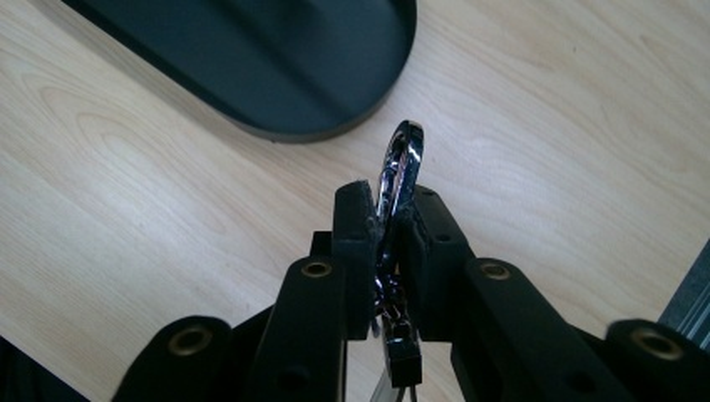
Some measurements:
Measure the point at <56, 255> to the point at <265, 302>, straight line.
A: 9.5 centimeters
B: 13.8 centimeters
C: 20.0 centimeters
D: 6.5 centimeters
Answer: B
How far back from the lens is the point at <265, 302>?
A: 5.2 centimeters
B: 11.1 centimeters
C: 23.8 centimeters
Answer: C
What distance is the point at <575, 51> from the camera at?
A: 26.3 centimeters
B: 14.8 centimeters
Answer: A
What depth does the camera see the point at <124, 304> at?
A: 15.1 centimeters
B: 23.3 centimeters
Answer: B
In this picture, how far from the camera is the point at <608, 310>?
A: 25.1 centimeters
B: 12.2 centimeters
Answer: A
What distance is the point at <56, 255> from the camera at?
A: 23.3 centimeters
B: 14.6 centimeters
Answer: A
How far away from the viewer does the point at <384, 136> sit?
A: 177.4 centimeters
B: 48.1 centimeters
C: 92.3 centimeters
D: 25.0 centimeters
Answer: D
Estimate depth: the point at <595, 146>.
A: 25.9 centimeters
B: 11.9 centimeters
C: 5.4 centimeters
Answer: A
